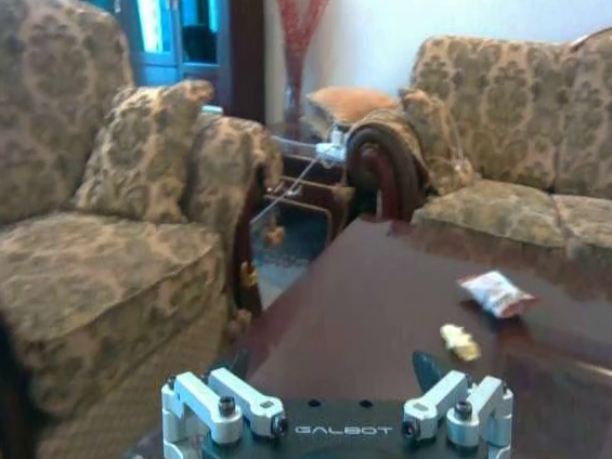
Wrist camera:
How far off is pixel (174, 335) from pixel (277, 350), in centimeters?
54.6 cm
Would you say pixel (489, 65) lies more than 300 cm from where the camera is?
Nope
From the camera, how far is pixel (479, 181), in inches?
65.0 in
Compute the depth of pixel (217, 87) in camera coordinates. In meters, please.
2.359 m
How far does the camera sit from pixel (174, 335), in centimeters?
95.3 cm
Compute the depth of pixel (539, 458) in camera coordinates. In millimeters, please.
367 mm
